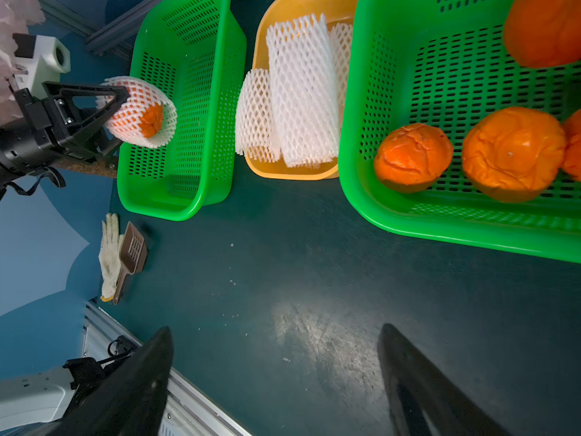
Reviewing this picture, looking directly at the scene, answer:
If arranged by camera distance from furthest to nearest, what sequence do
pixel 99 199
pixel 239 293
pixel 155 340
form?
pixel 99 199 > pixel 239 293 > pixel 155 340

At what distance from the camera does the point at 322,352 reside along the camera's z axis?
35.1cm

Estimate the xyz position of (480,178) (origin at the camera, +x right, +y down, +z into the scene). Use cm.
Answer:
(16.9, -3.3, 23.3)

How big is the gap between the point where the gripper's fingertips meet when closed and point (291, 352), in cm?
31.1

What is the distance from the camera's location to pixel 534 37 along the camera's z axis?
21.5 centimetres

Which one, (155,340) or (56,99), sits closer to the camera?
(155,340)

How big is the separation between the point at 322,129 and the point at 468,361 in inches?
10.65

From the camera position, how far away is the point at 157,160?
514mm

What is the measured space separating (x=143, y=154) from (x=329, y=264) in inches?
17.03

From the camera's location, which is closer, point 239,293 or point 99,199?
point 239,293

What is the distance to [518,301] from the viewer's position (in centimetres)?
26.1

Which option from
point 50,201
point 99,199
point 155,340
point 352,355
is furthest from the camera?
point 99,199

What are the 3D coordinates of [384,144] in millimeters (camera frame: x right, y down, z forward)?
(96, -71, 260)

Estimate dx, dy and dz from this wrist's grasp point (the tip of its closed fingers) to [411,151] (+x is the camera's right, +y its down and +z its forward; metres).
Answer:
(0.123, -0.106, 0.148)

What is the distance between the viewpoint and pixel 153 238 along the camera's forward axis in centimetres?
56.7

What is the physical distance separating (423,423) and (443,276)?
241 mm

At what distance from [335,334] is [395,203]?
18.5 centimetres

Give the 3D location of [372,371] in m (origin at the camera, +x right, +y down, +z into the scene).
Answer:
(0.099, 0.176, 0.321)

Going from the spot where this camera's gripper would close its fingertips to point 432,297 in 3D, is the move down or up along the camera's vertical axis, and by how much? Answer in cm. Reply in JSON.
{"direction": "down", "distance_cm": 3.6}

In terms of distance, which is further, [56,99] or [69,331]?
[69,331]

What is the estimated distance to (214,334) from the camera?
17.78 inches

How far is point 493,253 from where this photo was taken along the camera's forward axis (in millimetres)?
271

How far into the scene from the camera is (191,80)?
50.8 centimetres

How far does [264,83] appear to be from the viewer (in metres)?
0.30

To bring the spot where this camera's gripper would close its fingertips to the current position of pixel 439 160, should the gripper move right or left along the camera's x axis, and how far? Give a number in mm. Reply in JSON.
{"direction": "right", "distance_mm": 146}

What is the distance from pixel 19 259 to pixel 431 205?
901 millimetres

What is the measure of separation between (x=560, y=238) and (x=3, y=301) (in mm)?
995
